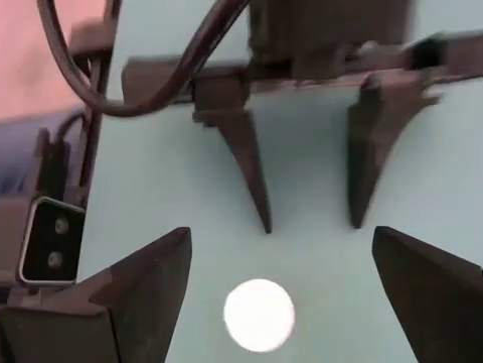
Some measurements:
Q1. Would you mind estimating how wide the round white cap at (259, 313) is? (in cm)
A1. 2.7

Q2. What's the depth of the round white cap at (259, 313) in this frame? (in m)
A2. 0.126

